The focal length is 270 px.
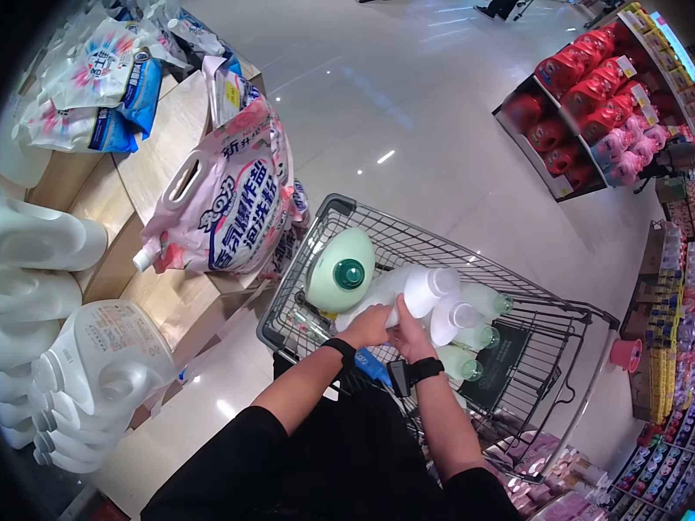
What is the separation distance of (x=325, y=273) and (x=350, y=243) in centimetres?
8.5

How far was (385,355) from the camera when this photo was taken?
0.863 meters

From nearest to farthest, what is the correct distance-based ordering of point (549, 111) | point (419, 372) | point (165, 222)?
1. point (165, 222)
2. point (419, 372)
3. point (549, 111)

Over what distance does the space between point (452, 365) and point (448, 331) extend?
0.395ft

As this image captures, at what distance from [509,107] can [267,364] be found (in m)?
2.226

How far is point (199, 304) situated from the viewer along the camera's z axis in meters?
0.503

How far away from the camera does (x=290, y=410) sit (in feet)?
1.029

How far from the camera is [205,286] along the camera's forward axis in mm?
506

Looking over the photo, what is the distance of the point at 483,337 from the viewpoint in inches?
23.80

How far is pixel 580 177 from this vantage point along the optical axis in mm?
1275

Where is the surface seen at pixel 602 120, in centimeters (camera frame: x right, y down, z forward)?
(152.0, -90.8, 88.5)

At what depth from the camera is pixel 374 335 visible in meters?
0.483

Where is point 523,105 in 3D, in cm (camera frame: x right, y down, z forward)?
(111.5, -104.8, 125.0)

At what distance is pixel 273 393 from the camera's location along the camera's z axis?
329 millimetres

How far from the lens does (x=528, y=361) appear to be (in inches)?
23.14

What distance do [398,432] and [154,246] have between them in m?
0.738

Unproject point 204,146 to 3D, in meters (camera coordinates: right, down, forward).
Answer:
(-0.221, -0.172, 0.339)

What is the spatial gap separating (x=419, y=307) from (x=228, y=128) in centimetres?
49.8

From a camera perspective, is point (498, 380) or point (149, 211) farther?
point (498, 380)

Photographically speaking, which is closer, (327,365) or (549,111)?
(327,365)

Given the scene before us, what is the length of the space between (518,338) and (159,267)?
2.946ft

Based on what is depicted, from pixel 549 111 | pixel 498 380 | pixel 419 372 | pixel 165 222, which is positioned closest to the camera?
pixel 165 222

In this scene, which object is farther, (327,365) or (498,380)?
(498,380)
